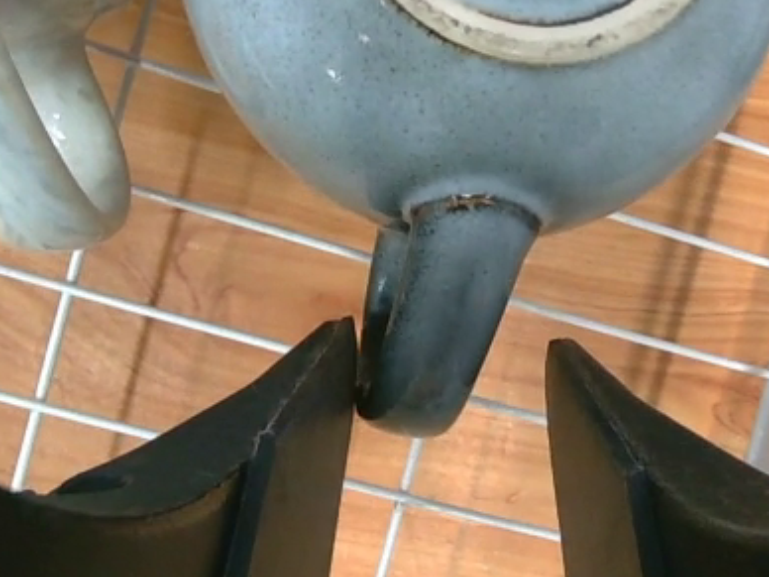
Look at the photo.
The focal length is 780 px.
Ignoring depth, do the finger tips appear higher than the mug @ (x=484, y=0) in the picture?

no

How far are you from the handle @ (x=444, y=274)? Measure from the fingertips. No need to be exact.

4 centimeters

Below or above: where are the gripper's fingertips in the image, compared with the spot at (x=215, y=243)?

below

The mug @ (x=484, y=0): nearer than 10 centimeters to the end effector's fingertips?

yes

